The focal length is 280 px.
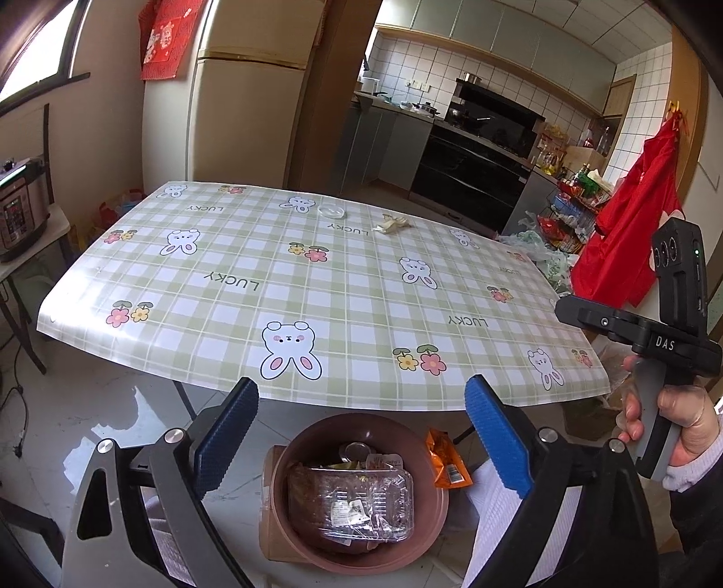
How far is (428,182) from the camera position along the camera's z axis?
2238 millimetres

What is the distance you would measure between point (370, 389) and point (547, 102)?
305.3 centimetres

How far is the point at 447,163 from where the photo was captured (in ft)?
6.828

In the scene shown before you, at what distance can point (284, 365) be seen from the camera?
325mm

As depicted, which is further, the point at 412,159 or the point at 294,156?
the point at 412,159

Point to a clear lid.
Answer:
[330, 211]

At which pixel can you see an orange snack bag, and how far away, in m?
[445,461], 0.376 m

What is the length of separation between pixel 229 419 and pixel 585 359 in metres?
0.738

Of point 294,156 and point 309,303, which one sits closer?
point 309,303

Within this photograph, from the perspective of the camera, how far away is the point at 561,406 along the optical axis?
104.7 centimetres

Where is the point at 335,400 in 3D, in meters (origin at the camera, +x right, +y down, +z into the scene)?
(-0.029, 0.118, 0.314)

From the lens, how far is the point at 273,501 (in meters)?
0.276

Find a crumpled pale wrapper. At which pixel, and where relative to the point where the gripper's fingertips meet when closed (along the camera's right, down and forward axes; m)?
(392, 223), offset (0.081, -0.226, 0.542)

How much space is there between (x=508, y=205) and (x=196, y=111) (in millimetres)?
2305

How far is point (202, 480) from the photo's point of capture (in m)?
0.060

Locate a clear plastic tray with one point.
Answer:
[353, 497]

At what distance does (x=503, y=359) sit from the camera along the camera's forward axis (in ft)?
1.414

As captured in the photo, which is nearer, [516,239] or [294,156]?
[294,156]

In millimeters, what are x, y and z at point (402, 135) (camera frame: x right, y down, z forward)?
(371, -1419, 2070)

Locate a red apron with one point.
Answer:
(633,217)

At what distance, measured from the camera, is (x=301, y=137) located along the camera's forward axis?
1027 millimetres

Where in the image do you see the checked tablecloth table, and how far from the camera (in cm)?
(353, 289), 46.7 cm

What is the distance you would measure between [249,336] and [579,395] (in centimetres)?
62.2
